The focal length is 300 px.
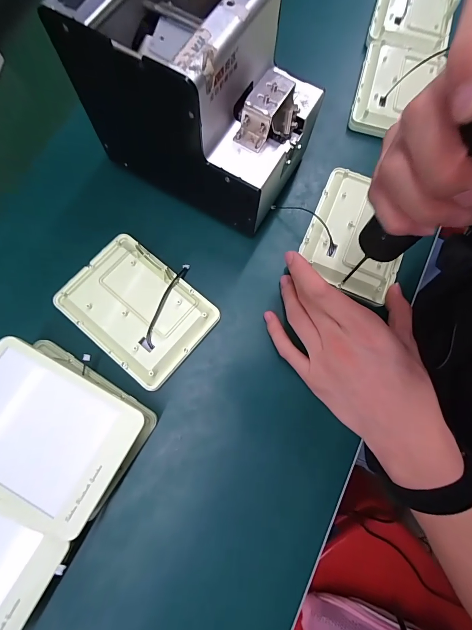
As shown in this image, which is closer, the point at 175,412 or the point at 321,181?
the point at 175,412

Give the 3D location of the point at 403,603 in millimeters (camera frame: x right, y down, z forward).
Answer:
(259, 445, 465)

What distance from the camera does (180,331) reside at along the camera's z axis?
0.926 ft

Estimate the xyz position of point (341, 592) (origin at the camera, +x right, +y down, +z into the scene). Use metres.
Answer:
(0.162, 0.428, 0.466)

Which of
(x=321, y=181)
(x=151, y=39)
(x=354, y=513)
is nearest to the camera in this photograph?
(x=151, y=39)

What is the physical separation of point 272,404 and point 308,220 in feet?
0.646

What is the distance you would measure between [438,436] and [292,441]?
0.381 feet

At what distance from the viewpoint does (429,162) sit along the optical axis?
0.138m

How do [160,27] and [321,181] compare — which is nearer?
[160,27]

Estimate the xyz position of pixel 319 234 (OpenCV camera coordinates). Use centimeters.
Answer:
(8.7, -8.3, 31.1)

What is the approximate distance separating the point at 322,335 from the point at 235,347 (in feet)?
0.273

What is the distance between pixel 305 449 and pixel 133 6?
0.377 m

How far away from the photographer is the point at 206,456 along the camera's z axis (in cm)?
28.0

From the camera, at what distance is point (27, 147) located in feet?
1.322

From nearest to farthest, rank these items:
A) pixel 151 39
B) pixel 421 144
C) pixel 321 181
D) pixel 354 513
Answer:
pixel 421 144 → pixel 151 39 → pixel 321 181 → pixel 354 513

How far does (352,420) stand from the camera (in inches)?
10.07

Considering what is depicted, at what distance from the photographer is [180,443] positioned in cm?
27.5

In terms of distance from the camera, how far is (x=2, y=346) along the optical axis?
9.63 inches

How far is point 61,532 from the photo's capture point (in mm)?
214

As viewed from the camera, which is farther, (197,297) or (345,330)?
(197,297)

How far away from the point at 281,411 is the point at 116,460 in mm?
144

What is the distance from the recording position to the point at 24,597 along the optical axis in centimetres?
21.1

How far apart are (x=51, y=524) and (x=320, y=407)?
22.7cm
